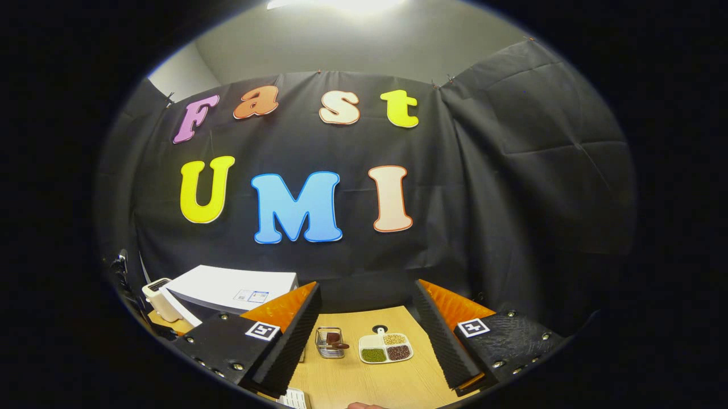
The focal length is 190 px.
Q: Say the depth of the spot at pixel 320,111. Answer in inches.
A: 27.7
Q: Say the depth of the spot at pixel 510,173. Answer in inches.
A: 21.7
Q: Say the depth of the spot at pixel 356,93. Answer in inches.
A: 29.8
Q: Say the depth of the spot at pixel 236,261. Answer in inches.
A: 22.3
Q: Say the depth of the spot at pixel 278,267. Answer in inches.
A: 24.1
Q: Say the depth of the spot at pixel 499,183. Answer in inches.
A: 23.9
